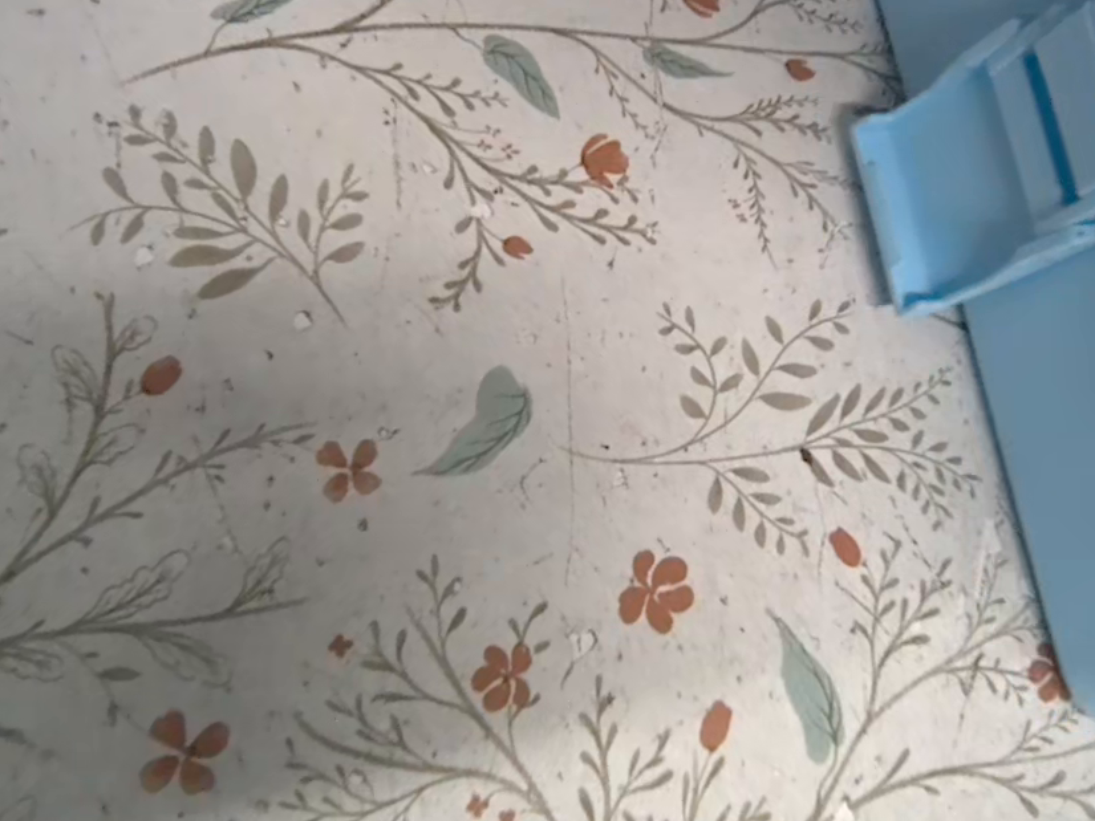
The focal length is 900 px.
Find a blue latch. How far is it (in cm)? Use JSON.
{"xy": [998, 171], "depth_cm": 19.3}
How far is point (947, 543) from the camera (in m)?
0.219
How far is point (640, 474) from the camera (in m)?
0.199
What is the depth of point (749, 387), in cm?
21.2
